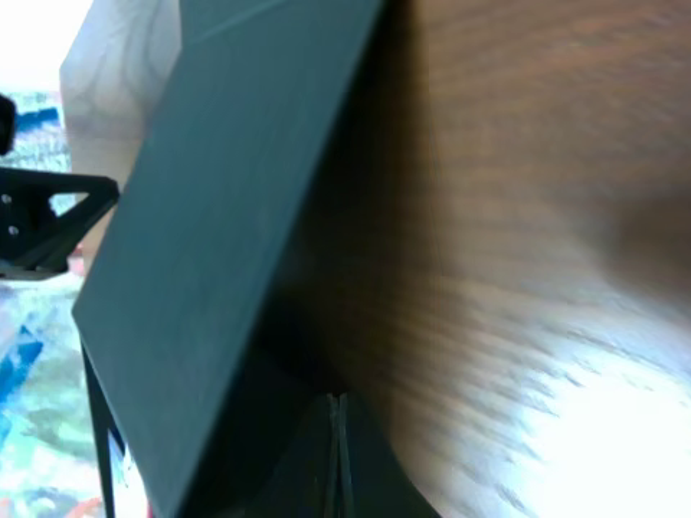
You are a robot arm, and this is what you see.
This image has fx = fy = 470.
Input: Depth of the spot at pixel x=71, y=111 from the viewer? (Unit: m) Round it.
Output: roughly 0.77m
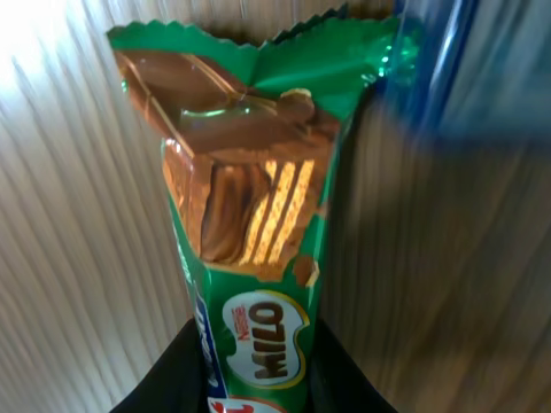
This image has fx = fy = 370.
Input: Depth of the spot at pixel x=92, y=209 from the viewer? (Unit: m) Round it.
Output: roughly 0.07m
